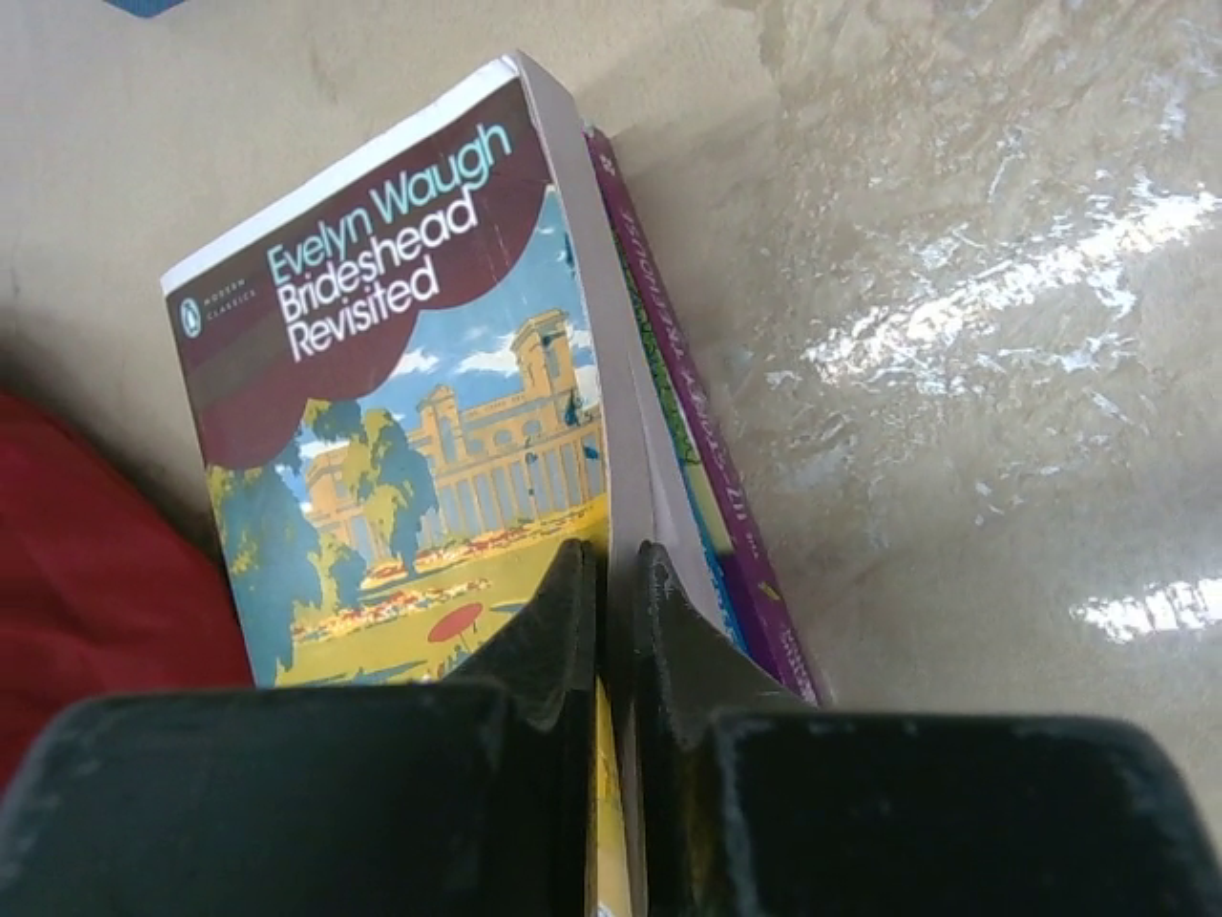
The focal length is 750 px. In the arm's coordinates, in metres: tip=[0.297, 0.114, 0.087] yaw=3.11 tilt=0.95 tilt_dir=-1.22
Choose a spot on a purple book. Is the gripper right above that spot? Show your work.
Purple book: at (707, 459)
Going straight down, the gripper lands at: (712, 536)
Error right in the picture ≈ -0.003 m
Error up in the picture ≈ 0.020 m
Picture right, in the arm's axes = (cos(yaw), sin(yaw)) = (cos(3.11), sin(3.11)) = (-1.000, 0.032)
Picture up, in the arm's axes = (-sin(yaw), cos(yaw)) = (-0.032, -1.000)
Move = error right × picture right + error up × picture up = -0.003 × (-1.000, 0.032) + 0.020 × (-0.032, -1.000) = (0.002, -0.020) m
Goal = tip + move = (0.297, 0.114) + (0.002, -0.020) = (0.299, 0.094) m
Length of the move = √(0.002² + (-0.020)²) = 0.02010 m
Lined up (within 0.02 m)? 0.02010 ≥ 0.02, so no
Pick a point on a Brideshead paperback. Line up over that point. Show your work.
Brideshead paperback: at (401, 402)
Going straight down, the gripper lands at: (712, 536)
Error right in the picture ≈ -0.053 m
Error up in the picture ≈ 0.032 m
Picture right, in the arm's axes = (cos(yaw), sin(yaw)) = (cos(3.11), sin(3.11)) = (-1.000, 0.032)
Picture up, in the arm's axes = (-sin(yaw), cos(yaw)) = (-0.032, -1.000)
Move = error right × picture right + error up × picture up = -0.053 × (-1.000, 0.032) + 0.032 × (-0.032, -1.000) = (0.052, -0.034) m
Goal = tip + move = (0.297, 0.114) + (0.052, -0.034) = (0.349, 0.080) m
Length of the move = √(0.052² + (-0.034)²) = 0.062 m
Lined up to begin with (within 0.02 m)? 0.062 ≥ 0.02, so no
